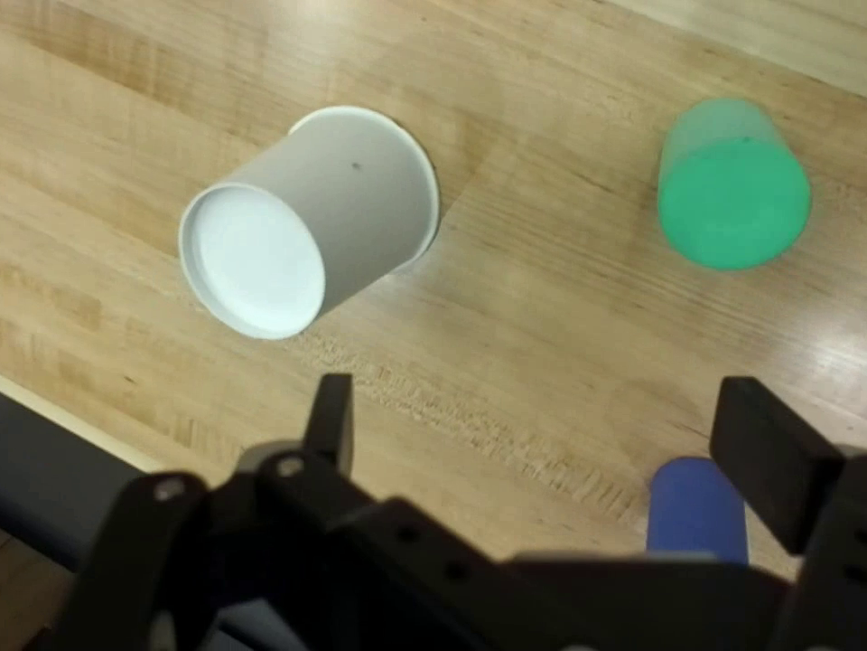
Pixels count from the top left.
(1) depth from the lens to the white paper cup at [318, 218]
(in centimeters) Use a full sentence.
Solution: In this image, the depth of the white paper cup at [318, 218] is roughly 21.7 centimeters.
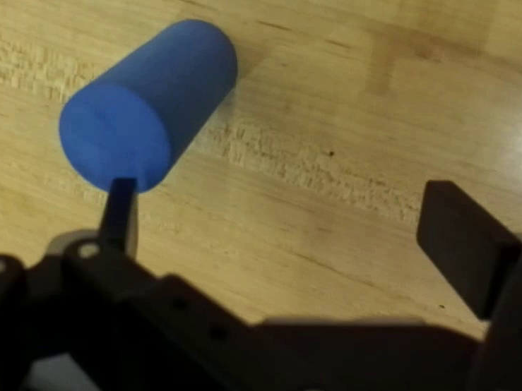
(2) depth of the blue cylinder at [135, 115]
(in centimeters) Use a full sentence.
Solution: In this image, the depth of the blue cylinder at [135, 115] is roughly 14.6 centimeters.
